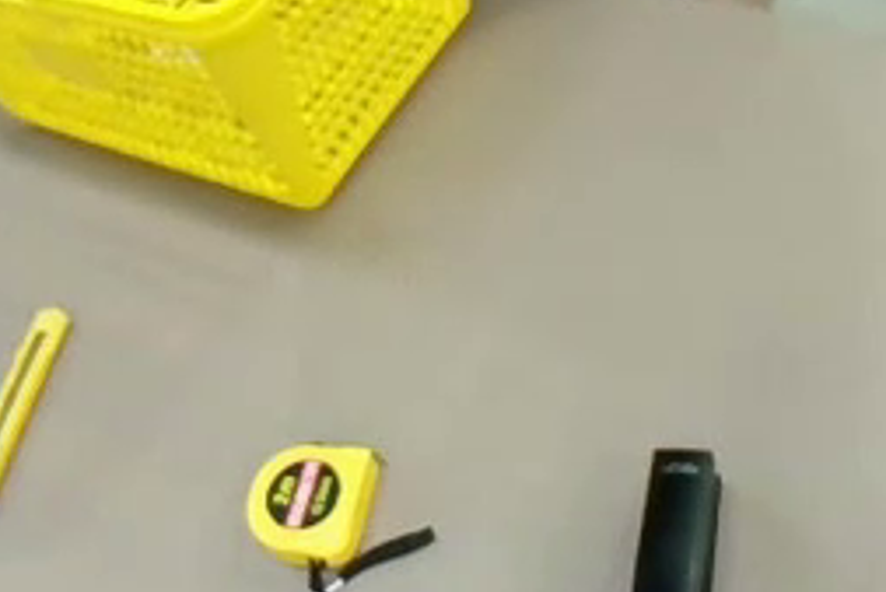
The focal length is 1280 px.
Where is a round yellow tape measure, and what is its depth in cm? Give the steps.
Position in the image: (309, 506)
Edge pixels: (285, 452), (366, 566)
Apparent size = √((366 - 285)² + (566 - 452)²) = 140 px
Real size ≈ 7.1 cm
Depth = focal length × real size / apparent size = 1280 × 7.1 / 140 = 64.9 cm
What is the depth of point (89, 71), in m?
0.684
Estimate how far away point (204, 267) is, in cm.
73.3
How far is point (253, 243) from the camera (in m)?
0.734
